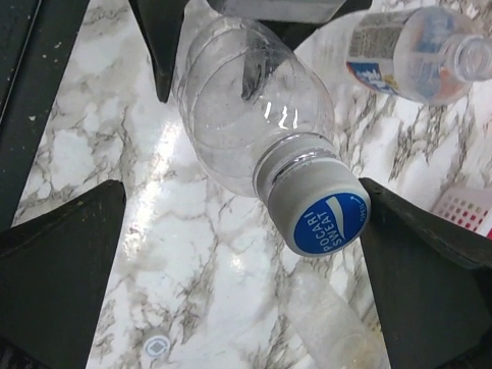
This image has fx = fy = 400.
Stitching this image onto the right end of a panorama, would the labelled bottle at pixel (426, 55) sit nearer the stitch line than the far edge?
no

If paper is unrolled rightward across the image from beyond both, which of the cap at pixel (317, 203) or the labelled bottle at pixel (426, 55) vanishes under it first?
the cap

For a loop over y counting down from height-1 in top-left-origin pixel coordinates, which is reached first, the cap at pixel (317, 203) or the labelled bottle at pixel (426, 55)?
the cap

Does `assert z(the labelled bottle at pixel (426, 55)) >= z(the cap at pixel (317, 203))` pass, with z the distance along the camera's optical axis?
yes

